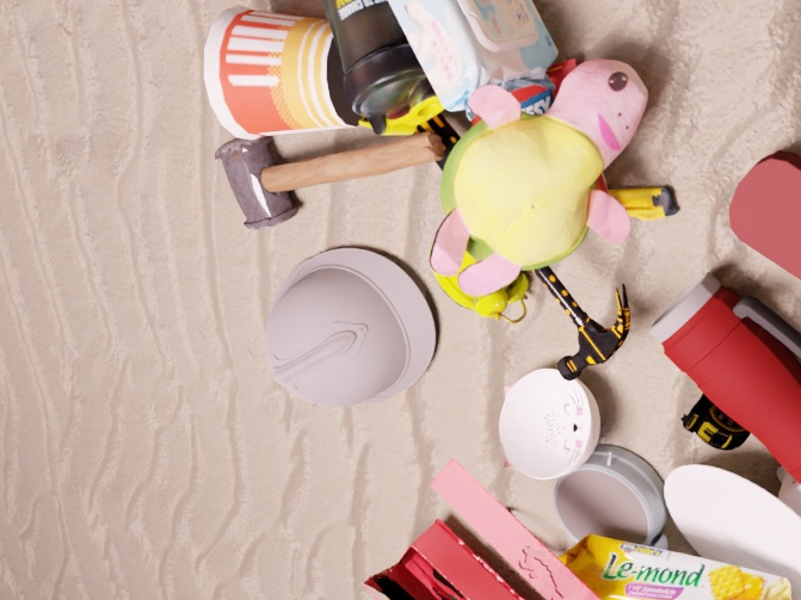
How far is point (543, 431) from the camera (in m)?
1.11
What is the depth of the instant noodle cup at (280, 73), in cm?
105.3
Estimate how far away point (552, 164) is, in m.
0.89
